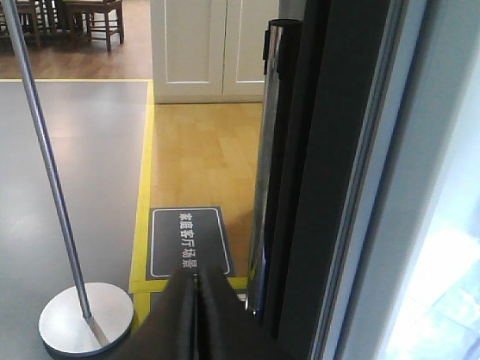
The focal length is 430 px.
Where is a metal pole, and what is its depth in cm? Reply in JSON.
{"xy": [13, 26], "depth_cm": 82.5}
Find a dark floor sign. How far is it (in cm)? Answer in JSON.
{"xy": [188, 238], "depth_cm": 169.1}
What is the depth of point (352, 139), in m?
0.281
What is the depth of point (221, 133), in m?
2.628
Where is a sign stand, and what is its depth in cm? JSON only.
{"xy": [72, 332], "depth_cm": 124.7}
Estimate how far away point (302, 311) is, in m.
0.370
